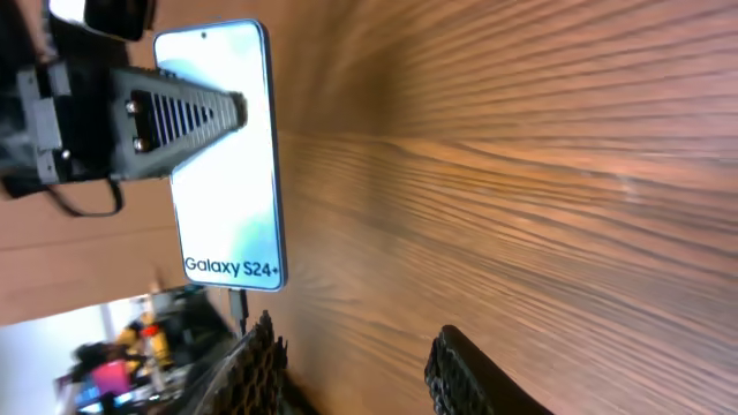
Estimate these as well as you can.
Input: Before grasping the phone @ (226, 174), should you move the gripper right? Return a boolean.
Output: false
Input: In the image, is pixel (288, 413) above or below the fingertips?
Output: below
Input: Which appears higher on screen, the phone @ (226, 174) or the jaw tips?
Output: the phone @ (226, 174)
